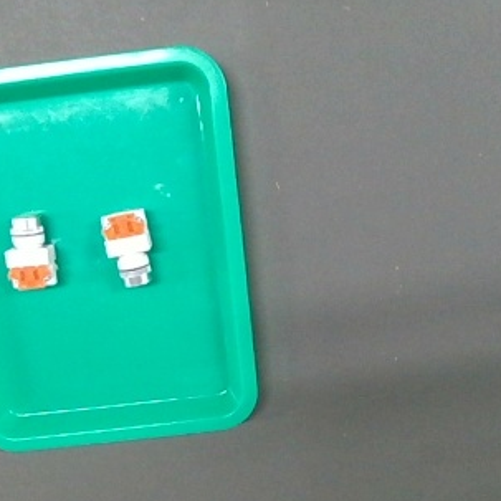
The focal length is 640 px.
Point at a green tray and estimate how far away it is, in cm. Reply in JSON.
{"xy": [85, 361], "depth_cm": 60.4}
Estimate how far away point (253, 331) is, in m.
0.597
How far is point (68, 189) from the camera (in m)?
0.561
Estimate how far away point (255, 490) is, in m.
0.642
